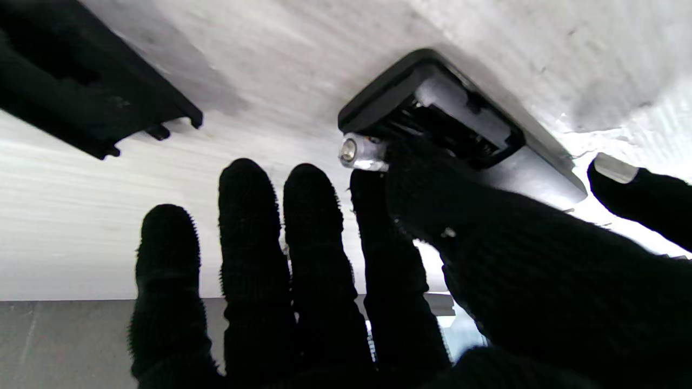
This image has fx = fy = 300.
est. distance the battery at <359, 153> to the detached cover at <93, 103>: 7 cm
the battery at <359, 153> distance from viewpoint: 9 cm
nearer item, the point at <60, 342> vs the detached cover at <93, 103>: the detached cover at <93, 103>
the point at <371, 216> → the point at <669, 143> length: 16 cm
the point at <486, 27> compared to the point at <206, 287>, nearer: the point at <486, 27>
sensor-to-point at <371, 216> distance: 10 cm
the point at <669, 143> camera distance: 14 cm
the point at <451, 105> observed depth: 8 cm
